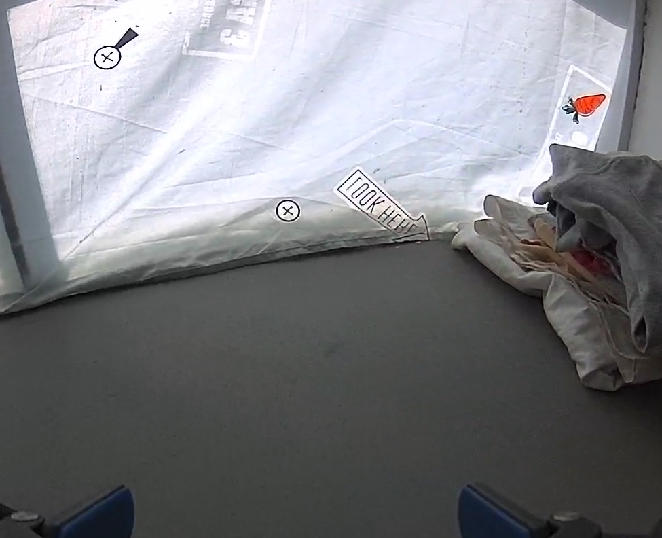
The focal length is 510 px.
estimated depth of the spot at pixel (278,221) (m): 0.63
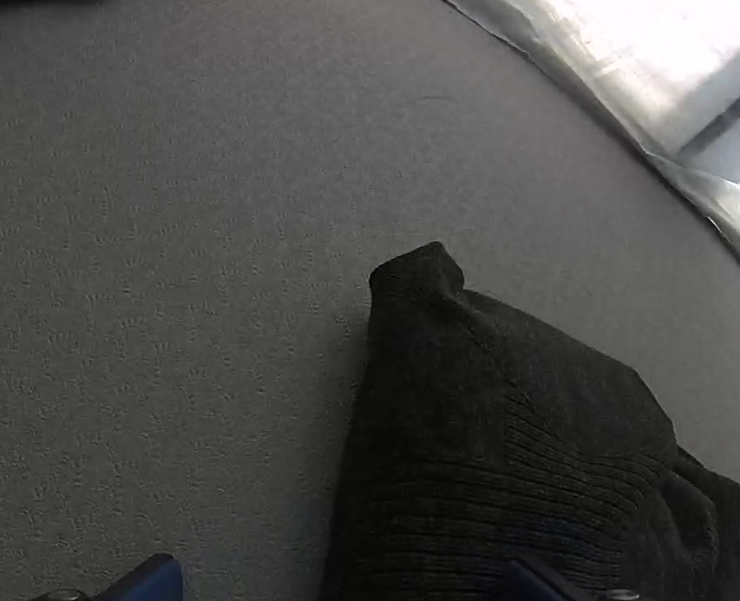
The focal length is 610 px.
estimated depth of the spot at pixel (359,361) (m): 0.21
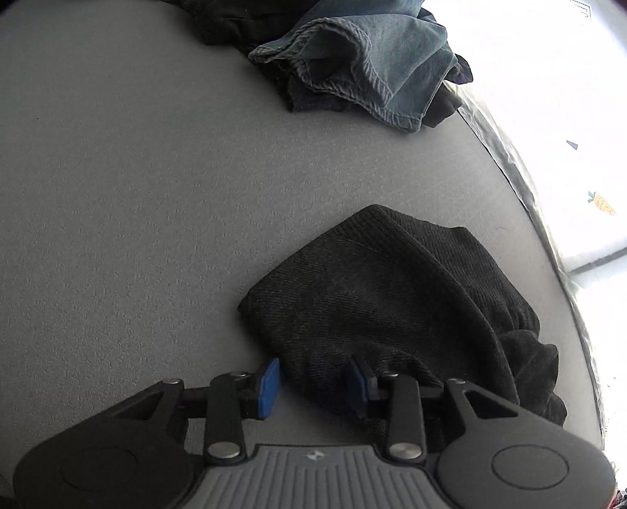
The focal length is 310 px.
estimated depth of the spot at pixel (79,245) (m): 0.13
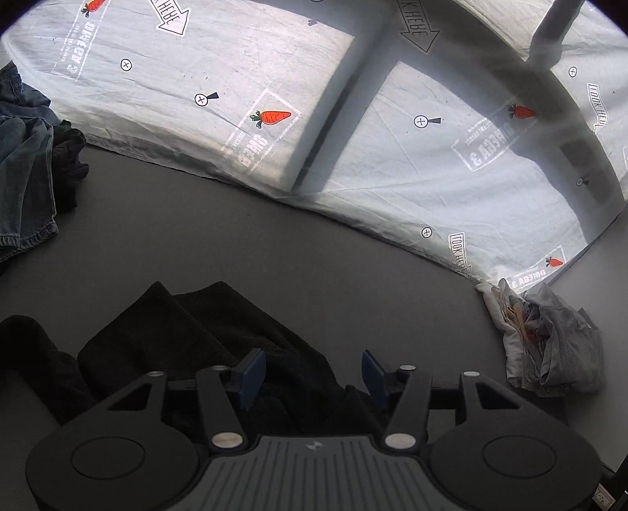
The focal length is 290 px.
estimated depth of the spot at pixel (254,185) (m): 0.54
